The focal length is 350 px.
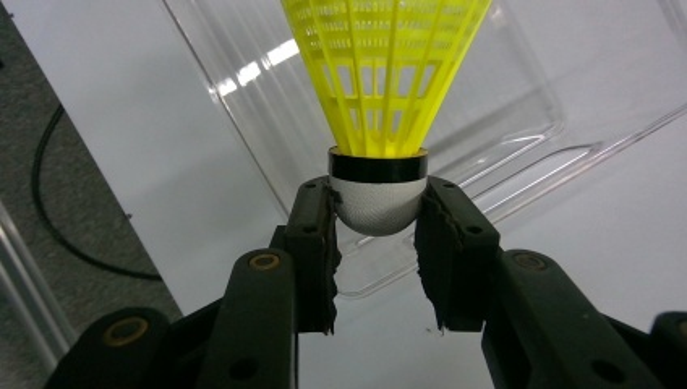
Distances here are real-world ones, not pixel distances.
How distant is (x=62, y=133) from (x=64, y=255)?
0.271 m

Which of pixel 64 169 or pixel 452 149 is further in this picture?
pixel 64 169

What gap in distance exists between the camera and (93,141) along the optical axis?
19.1 cm

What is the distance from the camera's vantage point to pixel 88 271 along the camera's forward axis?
79.0cm

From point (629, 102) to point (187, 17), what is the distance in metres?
0.253

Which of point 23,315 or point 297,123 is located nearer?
point 297,123

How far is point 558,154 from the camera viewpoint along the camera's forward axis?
7.93 inches

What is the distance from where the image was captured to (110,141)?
0.191 m

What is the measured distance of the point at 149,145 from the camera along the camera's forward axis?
7.52 inches

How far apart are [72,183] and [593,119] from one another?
3.078 ft

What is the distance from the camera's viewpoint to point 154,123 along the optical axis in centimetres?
19.0

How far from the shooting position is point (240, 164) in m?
0.194

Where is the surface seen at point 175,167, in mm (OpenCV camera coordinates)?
(-92, -15, 192)

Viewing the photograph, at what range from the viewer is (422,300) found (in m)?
0.202

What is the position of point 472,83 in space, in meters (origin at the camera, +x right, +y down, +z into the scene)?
(0.072, -0.062, 0.196)

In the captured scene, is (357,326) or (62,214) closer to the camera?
(357,326)

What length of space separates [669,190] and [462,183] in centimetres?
12.6

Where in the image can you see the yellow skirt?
(388, 68)
